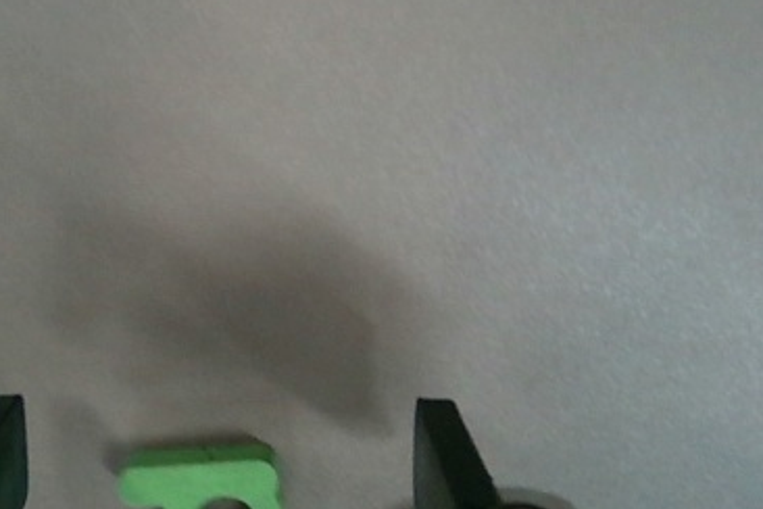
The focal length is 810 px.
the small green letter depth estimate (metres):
0.16
